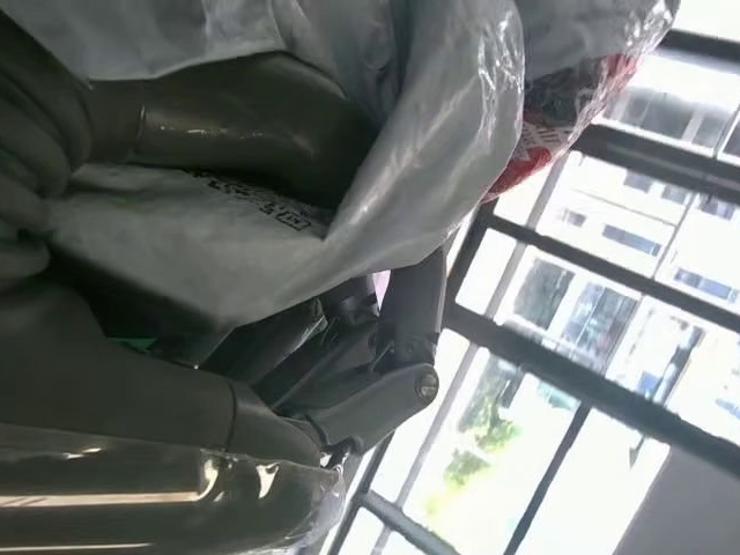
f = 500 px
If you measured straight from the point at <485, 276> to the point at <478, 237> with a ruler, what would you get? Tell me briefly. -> Close to 0.20 m.
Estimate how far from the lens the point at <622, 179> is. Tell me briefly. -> 2.25 m or so.
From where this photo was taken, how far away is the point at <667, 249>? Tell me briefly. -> About 2.13 m.
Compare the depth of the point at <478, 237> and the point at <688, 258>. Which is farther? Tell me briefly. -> The point at <478, 237> is farther.
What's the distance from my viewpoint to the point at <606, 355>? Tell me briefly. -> Its depth is about 2.20 m.
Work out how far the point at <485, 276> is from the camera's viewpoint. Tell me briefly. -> About 2.48 m from the camera.
